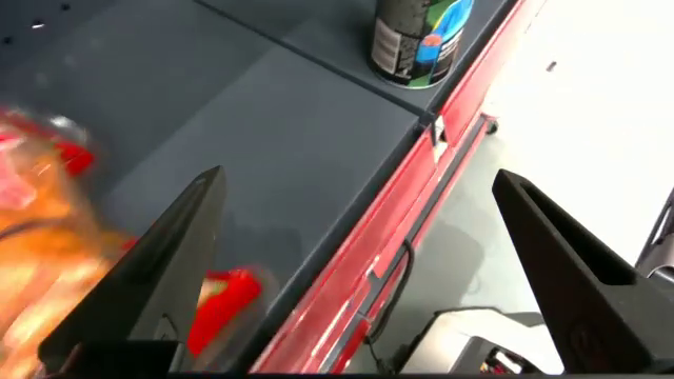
Give a pixel on a red bag, and its distance along the optical axis in cm.
Answer: (43, 232), 14 cm
How far away from the viewer does the spot at (155, 100) sit? A rough figure will do.
Answer: About 26 cm
